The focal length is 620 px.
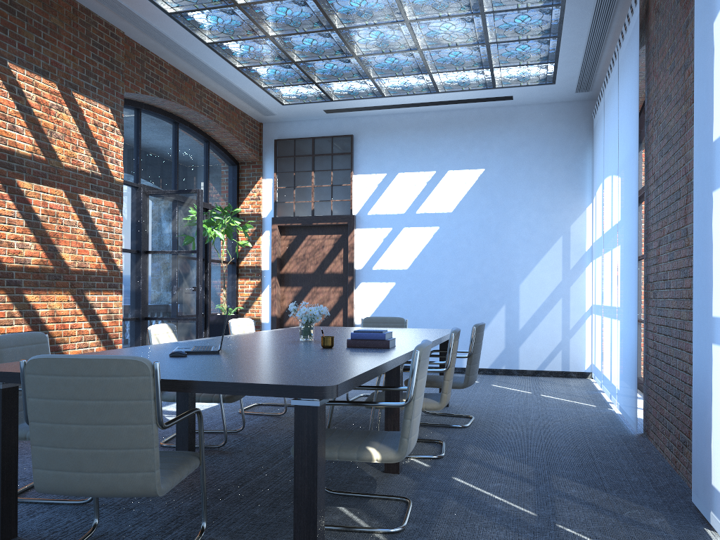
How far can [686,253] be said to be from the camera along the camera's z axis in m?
3.91

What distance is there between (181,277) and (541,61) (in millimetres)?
5126

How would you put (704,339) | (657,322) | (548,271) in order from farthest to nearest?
(548,271), (657,322), (704,339)

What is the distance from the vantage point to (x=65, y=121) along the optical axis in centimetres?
591

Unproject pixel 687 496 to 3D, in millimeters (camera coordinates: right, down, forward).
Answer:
(1909, 1177, 3634)

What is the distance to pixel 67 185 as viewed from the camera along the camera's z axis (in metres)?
5.94

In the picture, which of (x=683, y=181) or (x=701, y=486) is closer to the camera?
(x=701, y=486)

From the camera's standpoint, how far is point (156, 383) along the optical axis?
7.85ft

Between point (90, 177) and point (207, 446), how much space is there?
126 inches

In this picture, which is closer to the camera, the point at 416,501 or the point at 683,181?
the point at 416,501

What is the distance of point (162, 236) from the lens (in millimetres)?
7795

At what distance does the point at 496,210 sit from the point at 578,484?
598cm

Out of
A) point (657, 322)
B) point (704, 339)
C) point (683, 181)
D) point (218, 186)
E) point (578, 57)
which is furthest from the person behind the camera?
point (218, 186)

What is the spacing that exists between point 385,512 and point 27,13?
5181 millimetres

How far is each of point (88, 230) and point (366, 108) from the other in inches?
219

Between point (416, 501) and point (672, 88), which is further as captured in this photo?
point (672, 88)

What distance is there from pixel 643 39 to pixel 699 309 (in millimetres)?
3381

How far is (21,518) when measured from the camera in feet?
10.5

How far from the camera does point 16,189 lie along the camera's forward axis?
210 inches

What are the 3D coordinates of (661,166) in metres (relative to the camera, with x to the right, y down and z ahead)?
(2.26, -0.95, 4.65)

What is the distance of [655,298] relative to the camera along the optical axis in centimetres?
486

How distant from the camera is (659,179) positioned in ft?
15.5

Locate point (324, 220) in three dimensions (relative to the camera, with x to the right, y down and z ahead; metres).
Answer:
(-0.56, -1.18, 9.90)
